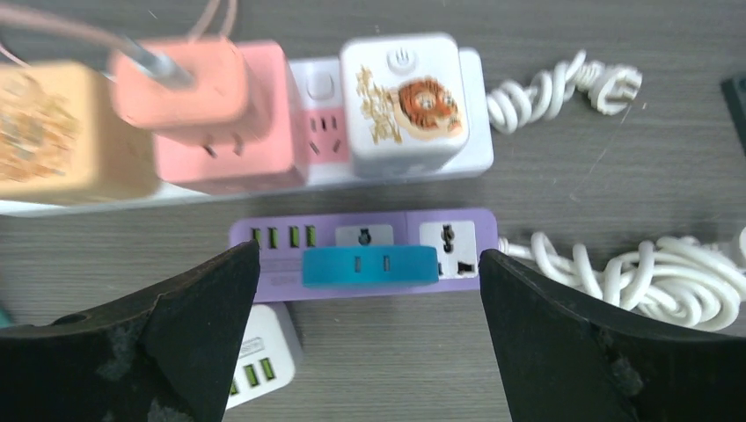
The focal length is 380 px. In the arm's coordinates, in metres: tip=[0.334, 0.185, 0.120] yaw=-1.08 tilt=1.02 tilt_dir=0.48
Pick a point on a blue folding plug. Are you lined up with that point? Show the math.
Blue folding plug: at (387, 265)
Spot straight below the gripper: (366, 255)
Gap right in the image ~ 0.009 m
Gap up in the image ~ -0.005 m
Image right, in the arm's axes = (cos(yaw), sin(yaw)) = (cos(-1.08), sin(-1.08)) = (0.471, -0.882)
Image up, in the arm's axes = (-sin(yaw), cos(yaw)) = (0.882, 0.471)
Move = gap right * image right + gap up * image up = 0.009 * (0.471, -0.882) + (-0.005) * (0.882, 0.471) = (0.000, -0.010) m
Goal = tip + move = (0.334, 0.185) + (0.000, -0.010) = (0.334, 0.175) m
Distance to move = sqrt(0.000**2 + (-0.010)**2) = 0.010 m
Lined up (within 0.02 m)? 0.010 < 0.02, so yes
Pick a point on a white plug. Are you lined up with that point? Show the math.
White plug: at (270, 355)
Spot straight below the gripper: (366, 255)
Gap right in the image ~ -0.053 m
Gap up in the image ~ -0.055 m
Image right, in the arm's axes = (cos(yaw), sin(yaw)) = (cos(-1.08), sin(-1.08)) = (0.471, -0.882)
Image up, in the arm's axes = (-sin(yaw), cos(yaw)) = (0.882, 0.471)
Move = gap right * image right + gap up * image up = -0.053 * (0.471, -0.882) + (-0.055) * (0.882, 0.471) = (-0.073, 0.021) m
Goal = tip + move = (0.334, 0.185) + (-0.073, 0.021) = (0.261, 0.206) m
Distance to move = sqrt((-0.073)**2 + 0.021**2) = 0.076 m
Lined up (within 0.02 m)? 0.076 >= 0.02, so no
